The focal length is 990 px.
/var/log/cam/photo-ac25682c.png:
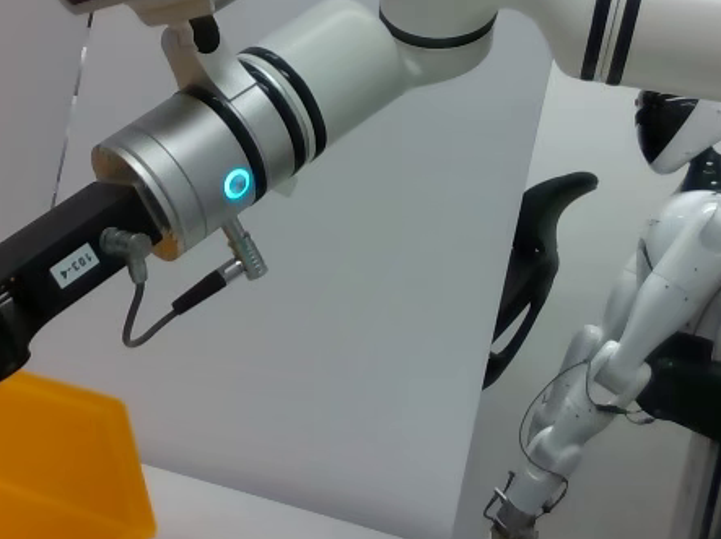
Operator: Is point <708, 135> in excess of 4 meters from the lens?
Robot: no
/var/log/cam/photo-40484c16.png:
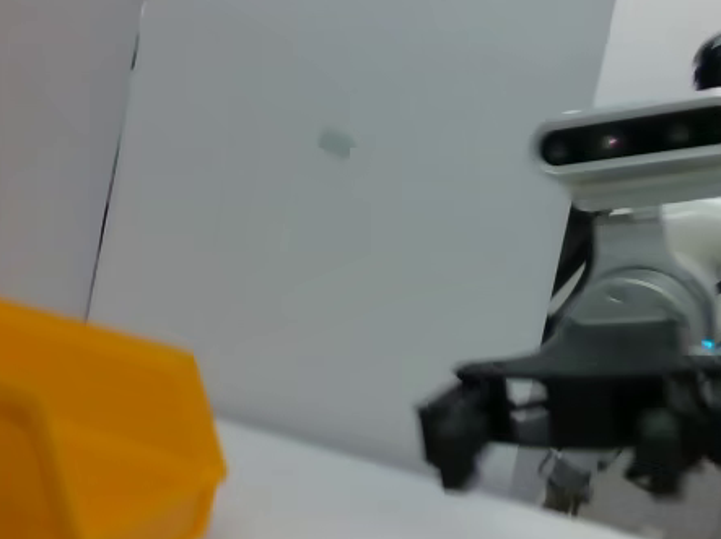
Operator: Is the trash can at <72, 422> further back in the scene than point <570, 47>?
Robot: no
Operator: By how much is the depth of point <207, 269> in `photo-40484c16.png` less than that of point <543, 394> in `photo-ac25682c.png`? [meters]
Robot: 1.27
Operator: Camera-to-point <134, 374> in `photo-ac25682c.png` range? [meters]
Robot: 0.86
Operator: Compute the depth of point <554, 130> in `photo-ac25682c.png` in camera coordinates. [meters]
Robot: 2.56
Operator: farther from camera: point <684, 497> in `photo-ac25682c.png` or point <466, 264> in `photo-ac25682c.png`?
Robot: point <684, 497> in `photo-ac25682c.png`
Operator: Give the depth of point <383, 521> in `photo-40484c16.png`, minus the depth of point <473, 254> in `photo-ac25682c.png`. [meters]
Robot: -0.13
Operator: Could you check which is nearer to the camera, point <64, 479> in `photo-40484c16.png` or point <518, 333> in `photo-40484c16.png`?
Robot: point <64, 479> in `photo-40484c16.png`
